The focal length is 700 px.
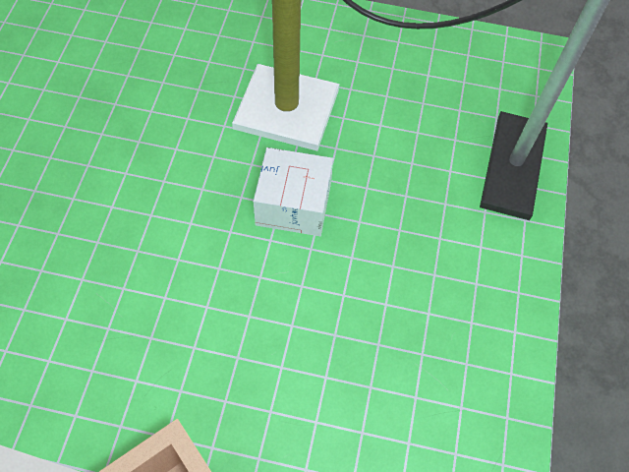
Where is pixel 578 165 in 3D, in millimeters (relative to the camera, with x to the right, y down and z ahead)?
(590, -157, 1576)

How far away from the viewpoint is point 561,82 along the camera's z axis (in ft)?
2.053

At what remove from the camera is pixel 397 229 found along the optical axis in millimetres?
723

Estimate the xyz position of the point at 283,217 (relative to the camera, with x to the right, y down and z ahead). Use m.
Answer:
(-0.030, -0.018, 0.694)

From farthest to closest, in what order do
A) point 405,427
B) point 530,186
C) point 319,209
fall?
point 530,186 > point 319,209 > point 405,427

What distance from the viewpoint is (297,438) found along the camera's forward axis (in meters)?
0.622

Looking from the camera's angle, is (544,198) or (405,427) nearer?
(405,427)

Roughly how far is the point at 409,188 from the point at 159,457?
0.370 m

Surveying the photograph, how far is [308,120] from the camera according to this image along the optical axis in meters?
0.765

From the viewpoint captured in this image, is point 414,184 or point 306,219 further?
point 414,184

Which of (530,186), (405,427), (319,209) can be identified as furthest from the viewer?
(530,186)

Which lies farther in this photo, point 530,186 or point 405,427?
point 530,186

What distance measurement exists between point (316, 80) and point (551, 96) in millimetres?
264

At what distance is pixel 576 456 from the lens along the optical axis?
1.280m

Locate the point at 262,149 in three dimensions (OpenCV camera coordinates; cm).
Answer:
(-5.6, -9.3, 76.3)

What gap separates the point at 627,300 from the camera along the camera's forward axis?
1427 millimetres

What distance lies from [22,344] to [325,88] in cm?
41.1

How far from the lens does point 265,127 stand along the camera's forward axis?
2.489 ft

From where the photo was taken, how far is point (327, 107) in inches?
30.45

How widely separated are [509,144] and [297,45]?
25.3cm

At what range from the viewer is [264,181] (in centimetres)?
68.6

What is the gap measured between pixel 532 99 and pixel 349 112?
0.212 metres

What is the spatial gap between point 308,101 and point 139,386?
0.351m
